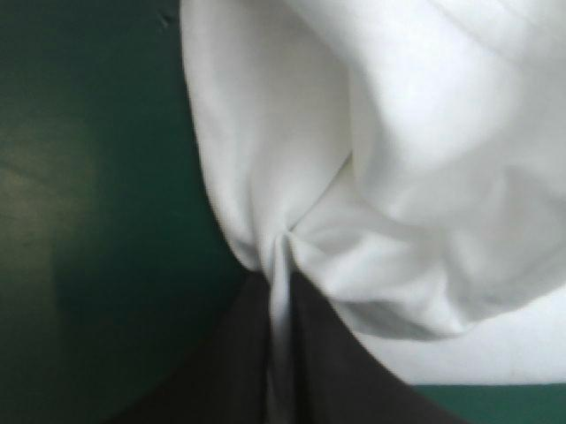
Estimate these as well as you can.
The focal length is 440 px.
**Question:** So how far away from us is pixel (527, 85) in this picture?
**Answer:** 107 millimetres

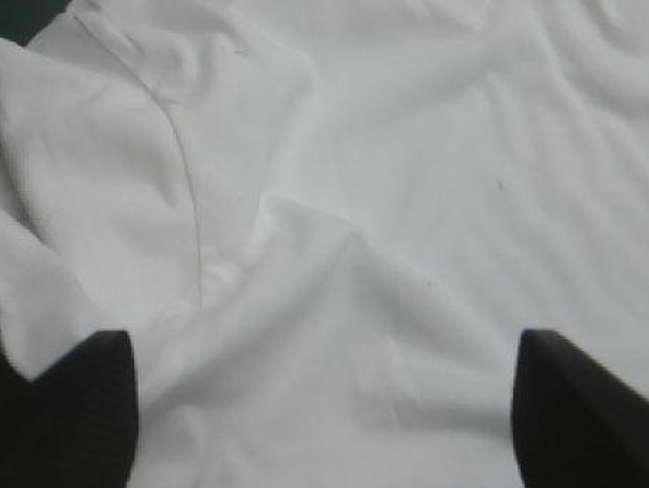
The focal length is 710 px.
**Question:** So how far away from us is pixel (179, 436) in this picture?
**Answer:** 270 millimetres

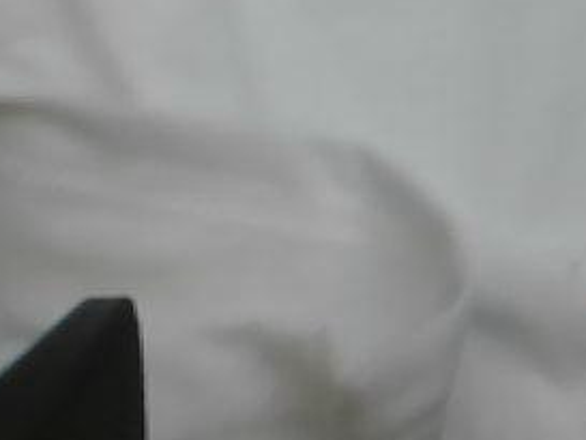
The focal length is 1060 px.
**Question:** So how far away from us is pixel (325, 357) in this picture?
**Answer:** 235 millimetres

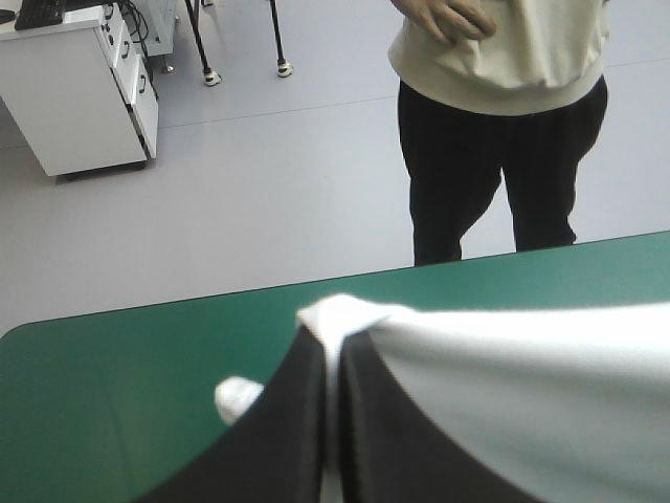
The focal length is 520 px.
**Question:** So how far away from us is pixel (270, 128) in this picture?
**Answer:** 2356 millimetres

